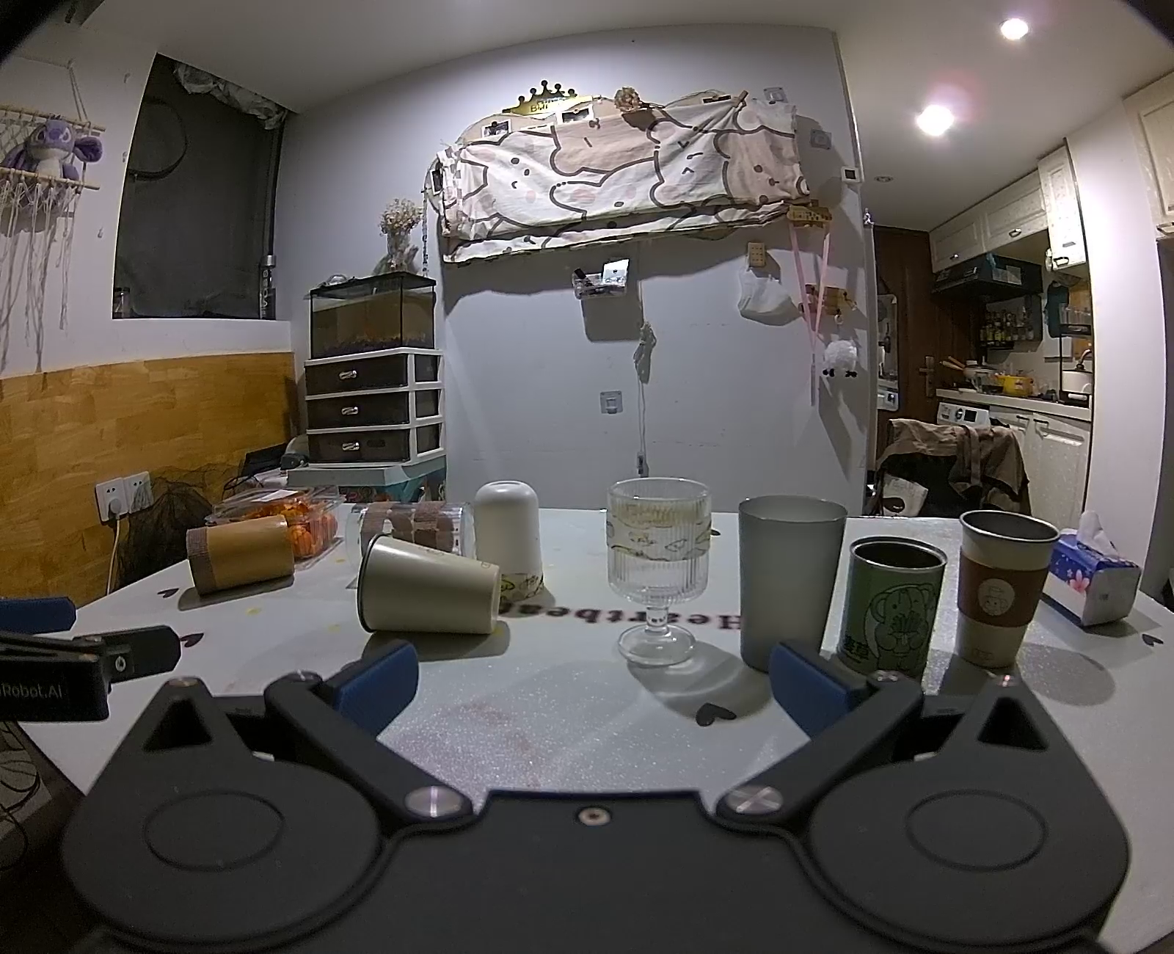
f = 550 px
In this wrist-camera shot, is the white cup at pixel (413, 588) to the right or the left of the grey tumbler at pixel (789, 538)?
Left.
I'm curious, is the white cup at pixel (413, 588) wider than 3.5 inches?
No.
